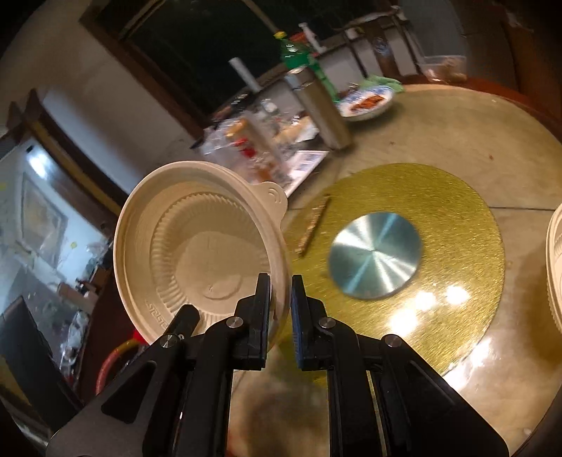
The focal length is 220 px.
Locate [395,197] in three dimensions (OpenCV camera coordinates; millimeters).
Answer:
(164, -46, 270)

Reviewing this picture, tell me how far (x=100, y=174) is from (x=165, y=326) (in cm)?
172.5

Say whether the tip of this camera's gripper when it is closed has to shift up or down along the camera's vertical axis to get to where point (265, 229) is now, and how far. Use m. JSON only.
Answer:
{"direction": "up", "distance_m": 0.037}

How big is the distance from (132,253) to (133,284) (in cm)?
2.6

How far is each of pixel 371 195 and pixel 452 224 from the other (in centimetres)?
13.1

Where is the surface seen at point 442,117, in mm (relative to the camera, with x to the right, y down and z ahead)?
(349, -241, 316)

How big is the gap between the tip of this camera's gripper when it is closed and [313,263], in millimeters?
168

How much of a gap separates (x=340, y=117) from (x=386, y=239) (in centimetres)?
27.6

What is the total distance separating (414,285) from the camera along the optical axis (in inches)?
7.47

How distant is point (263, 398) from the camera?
22.2 centimetres

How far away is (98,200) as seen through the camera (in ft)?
3.722

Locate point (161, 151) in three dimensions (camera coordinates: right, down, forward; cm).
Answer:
(-90.0, -60.3, 140.9)

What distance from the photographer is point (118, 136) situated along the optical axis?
1237 mm

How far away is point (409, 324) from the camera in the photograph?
0.170 m

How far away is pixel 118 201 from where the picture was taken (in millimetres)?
1335

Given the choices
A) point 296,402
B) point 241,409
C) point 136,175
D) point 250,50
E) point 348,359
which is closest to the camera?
point 348,359

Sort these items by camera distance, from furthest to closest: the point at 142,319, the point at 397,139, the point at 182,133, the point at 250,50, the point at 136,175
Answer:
the point at 136,175, the point at 182,133, the point at 250,50, the point at 397,139, the point at 142,319

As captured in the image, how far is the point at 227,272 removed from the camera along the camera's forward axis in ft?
0.544

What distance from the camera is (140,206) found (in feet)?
0.472

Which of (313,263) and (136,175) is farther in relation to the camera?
(136,175)

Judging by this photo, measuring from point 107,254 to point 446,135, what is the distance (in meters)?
1.630

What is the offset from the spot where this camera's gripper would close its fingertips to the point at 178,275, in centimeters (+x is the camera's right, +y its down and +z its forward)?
(-8.9, 0.4, 4.4)

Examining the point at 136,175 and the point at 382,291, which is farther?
the point at 136,175

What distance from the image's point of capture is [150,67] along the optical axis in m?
1.001

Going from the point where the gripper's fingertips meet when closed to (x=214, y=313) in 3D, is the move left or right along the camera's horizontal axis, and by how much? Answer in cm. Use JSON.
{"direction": "left", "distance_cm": 5.5}
